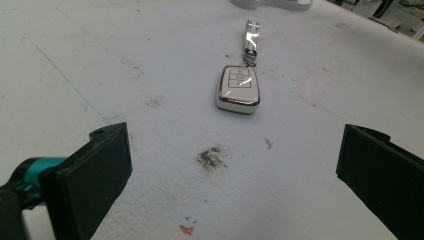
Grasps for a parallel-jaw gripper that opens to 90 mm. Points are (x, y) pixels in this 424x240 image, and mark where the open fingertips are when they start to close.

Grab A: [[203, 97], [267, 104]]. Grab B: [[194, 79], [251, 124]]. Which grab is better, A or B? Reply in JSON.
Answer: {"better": "A", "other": "slips"}

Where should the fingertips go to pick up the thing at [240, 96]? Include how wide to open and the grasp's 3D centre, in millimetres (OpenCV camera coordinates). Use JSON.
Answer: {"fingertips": [[205, 85], [264, 97]], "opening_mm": 63, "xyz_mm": [24, -30, 225]}

